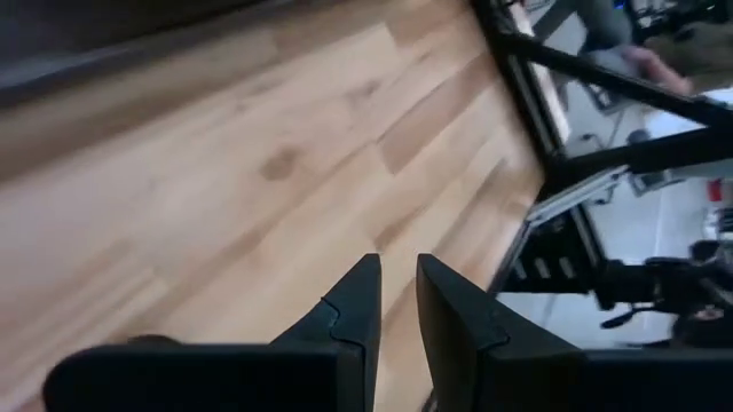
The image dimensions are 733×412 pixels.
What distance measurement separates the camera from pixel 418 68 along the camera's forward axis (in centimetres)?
41.9

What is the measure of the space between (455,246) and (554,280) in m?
0.389

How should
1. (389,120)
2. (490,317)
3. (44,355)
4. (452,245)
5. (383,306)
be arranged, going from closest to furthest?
(490,317) < (44,355) < (383,306) < (389,120) < (452,245)

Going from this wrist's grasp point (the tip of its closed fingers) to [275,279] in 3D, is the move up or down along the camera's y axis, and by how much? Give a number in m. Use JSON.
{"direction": "down", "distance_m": 0.032}

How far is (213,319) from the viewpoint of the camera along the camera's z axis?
9.31 inches

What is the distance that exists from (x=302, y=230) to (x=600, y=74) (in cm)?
45.5

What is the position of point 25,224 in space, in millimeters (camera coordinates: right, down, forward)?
(-171, 8, 183)

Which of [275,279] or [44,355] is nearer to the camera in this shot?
[44,355]

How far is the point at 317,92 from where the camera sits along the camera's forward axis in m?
0.316

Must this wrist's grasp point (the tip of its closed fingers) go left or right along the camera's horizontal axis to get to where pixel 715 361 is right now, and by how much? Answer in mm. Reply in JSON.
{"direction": "right", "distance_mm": 24}

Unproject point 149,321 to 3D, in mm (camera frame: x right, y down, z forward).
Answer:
(-127, 65, 213)

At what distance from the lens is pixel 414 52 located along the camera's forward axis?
16.38 inches

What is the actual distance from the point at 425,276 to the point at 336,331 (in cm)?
3.3

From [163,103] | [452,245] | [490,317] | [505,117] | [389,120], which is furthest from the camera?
[505,117]

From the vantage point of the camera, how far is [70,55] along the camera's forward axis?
0.200 meters

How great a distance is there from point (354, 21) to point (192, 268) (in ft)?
0.887

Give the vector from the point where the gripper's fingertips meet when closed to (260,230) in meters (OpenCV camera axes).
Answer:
(-0.088, -0.004, 0.156)

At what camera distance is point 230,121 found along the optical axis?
0.260 metres

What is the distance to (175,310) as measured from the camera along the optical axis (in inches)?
8.76

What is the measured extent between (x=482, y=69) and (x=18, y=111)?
0.498 meters

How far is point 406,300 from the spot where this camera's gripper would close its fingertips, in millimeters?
255

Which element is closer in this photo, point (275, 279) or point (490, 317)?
point (490, 317)

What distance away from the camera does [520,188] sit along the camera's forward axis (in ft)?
1.799

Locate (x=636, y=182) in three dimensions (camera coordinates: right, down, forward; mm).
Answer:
(399, -40, 550)

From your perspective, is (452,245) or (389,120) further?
(452,245)

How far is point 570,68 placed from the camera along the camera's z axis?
0.503 metres

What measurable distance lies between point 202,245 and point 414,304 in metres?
0.207
